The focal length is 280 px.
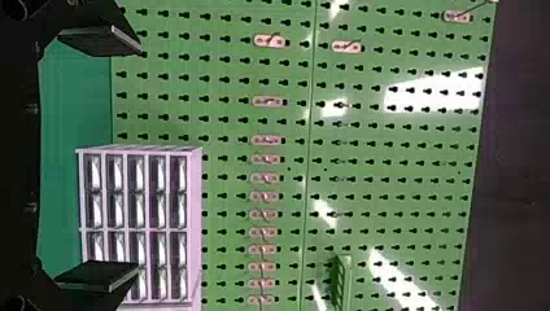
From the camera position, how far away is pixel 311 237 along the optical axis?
77.7 cm

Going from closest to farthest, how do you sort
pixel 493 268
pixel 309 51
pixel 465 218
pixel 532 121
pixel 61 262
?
pixel 61 262
pixel 309 51
pixel 465 218
pixel 532 121
pixel 493 268

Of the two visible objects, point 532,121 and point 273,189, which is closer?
point 273,189

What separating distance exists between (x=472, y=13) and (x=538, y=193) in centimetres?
63.0

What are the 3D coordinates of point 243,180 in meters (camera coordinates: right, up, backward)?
(-0.082, -0.061, -0.737)

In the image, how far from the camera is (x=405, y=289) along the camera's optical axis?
32.52 inches

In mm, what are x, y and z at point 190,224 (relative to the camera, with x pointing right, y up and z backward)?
(-178, -142, -589)

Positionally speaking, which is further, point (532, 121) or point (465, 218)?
point (532, 121)

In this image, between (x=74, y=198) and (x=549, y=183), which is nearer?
(x=74, y=198)

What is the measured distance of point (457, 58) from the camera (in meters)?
0.758

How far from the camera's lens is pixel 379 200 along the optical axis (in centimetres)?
78.5

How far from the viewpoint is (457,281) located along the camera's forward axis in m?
0.841

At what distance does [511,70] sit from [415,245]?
0.607 meters

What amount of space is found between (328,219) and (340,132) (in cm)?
24.1

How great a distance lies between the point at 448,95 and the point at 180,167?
2.384 ft

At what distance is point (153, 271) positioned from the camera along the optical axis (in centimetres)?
59.3

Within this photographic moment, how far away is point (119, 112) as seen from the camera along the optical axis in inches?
26.97

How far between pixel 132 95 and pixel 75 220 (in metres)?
0.312

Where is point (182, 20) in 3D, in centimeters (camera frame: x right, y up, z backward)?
(-22.4, 33.4, -67.6)

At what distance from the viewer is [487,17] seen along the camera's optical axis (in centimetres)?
76.2

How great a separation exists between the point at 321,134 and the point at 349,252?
13.65 inches

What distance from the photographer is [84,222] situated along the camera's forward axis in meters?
0.562

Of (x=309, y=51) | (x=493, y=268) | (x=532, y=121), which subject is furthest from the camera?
(x=493, y=268)
